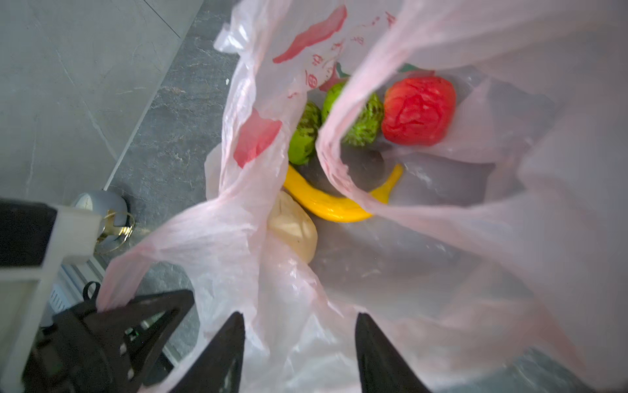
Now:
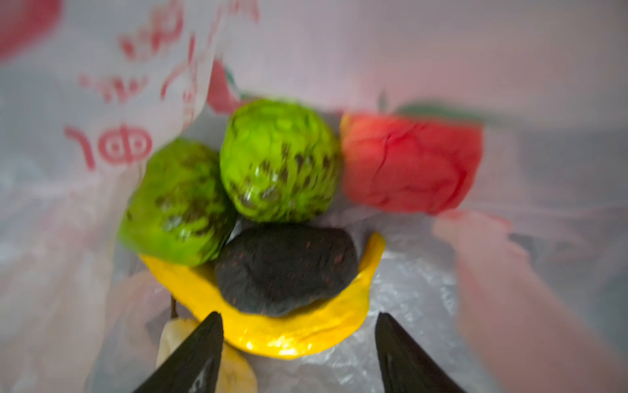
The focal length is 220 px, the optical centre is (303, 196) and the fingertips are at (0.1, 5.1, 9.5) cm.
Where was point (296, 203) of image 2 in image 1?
[354, 131]
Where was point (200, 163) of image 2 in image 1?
[313, 106]
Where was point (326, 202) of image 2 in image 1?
[372, 136]
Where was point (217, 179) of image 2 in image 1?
[318, 114]
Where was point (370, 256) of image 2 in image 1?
[394, 174]
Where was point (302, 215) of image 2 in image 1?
[357, 142]
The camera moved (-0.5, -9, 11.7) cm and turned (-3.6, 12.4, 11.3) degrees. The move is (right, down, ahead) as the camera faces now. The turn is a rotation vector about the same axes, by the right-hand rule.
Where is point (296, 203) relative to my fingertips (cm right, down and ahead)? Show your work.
Match in image 1: (354, 131)
Lens distortion: small, but non-square pixels can throw off triangulation
Depth by eye ~ 11.7 cm
Right of the camera = (x - centre x) * depth / focal length = (296 - 303) * 11.7 / 220 = -0.4 cm
Down from the camera = (y - centre y) * depth / focal length = (203 - 196) * 11.7 / 220 = 0.4 cm
From the fingertips = (right, down, depth) - fingertips = (-0.4, 0.4, 11.7) - (0.1, 5.1, 9.5) = (-0.5, -4.7, 2.2) cm
Between the fingers? no
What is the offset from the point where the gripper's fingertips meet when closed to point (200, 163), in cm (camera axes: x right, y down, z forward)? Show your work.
Match in image 1: (313, 106)
Lens distortion: small, but non-square pixels can throw off triangulation
Depth by eye ~ 12.0 cm
Right of the camera = (x - centre x) * depth / focal length = (200 - 303) * 12.0 / 220 = -5.6 cm
Down from the camera = (y - centre y) * depth / focal length = (163 - 196) * 12.0 / 220 = -1.8 cm
From the fingertips = (right, down, depth) - fingertips = (-5.6, -1.8, 12.0) - (0.1, 5.1, 9.5) = (-5.7, -6.9, 2.5) cm
Between the fingers? no
